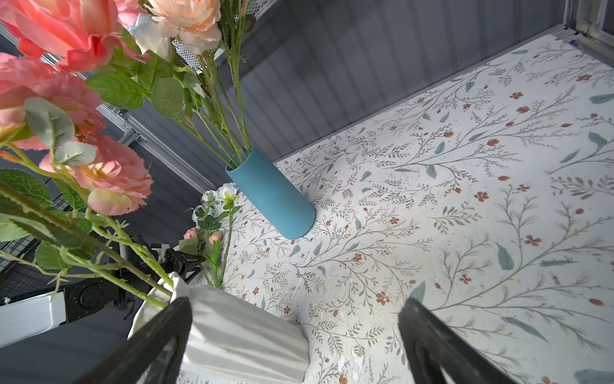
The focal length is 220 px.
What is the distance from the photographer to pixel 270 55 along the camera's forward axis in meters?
0.583

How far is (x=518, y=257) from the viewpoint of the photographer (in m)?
0.261

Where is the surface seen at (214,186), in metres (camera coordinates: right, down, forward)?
(-0.396, -0.004, 1.049)

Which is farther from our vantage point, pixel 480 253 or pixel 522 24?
pixel 522 24

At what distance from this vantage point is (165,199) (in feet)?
2.891

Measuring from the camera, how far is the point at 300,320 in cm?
38.0

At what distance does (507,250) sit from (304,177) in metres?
0.448

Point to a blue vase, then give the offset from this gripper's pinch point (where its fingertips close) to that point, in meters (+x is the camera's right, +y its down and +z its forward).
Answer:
[272,196], offset (-0.046, -0.034, 0.330)

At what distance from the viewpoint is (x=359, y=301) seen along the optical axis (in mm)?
340

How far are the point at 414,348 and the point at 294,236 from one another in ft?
1.355

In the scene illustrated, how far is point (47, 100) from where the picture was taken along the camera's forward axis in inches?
5.72

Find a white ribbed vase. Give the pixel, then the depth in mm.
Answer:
(232, 319), 248 mm

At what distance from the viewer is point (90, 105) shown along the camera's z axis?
17.7 cm

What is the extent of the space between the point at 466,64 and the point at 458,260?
1.565ft

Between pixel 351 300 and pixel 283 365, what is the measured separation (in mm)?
133

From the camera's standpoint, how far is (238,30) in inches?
11.05

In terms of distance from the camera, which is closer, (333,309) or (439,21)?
(333,309)

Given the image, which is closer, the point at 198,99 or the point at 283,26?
the point at 198,99

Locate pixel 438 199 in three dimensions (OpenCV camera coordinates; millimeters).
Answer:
(240, 20, 361)
